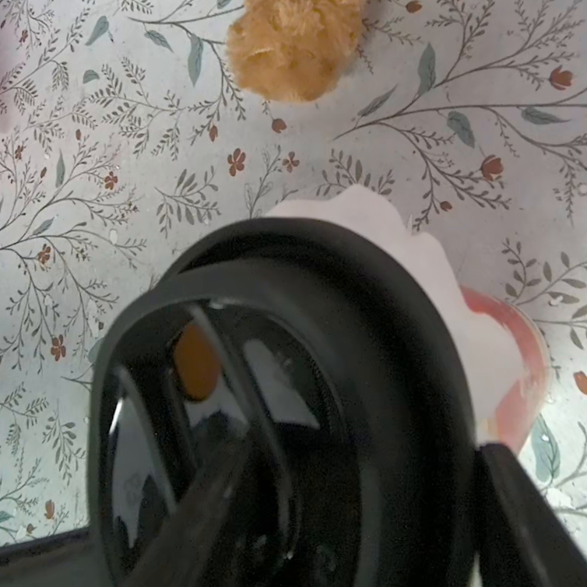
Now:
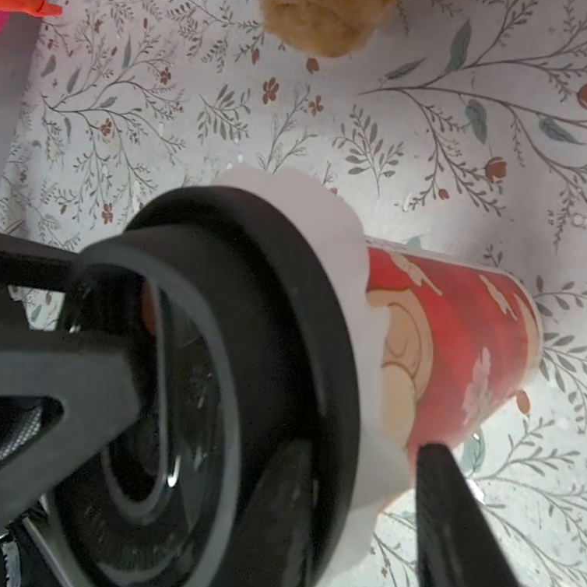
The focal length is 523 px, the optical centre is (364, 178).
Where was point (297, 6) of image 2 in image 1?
[271, 52]
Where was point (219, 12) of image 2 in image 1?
[164, 103]
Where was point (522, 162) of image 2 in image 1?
[516, 153]
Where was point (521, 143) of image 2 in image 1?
[510, 136]
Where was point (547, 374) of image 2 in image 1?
out of view
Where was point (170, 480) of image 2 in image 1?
moved
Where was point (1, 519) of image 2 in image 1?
moved
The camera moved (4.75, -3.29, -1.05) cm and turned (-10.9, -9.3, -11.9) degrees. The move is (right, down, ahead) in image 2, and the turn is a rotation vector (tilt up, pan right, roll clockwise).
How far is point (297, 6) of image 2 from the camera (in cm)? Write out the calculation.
In image 1: (271, 52)
Lens distortion: small, but non-square pixels can throw off triangulation
Depth: about 26.6 cm
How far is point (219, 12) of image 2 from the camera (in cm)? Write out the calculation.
In image 1: (164, 103)
Lens distortion: small, but non-square pixels can throw off triangulation
Depth: about 41.3 cm
